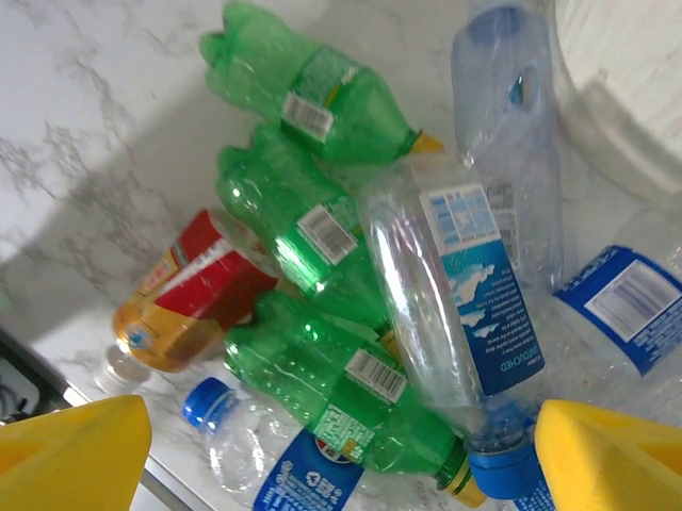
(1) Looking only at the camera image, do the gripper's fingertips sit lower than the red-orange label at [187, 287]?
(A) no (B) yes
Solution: (B) yes
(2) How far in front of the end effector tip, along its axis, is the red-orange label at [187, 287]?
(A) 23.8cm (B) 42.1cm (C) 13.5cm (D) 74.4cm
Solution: (C) 13.5cm
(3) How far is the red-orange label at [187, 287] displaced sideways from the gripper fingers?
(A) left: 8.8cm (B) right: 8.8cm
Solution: (A) left: 8.8cm
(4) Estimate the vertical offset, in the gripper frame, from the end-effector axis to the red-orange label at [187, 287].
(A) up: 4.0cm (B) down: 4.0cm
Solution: (B) down: 4.0cm
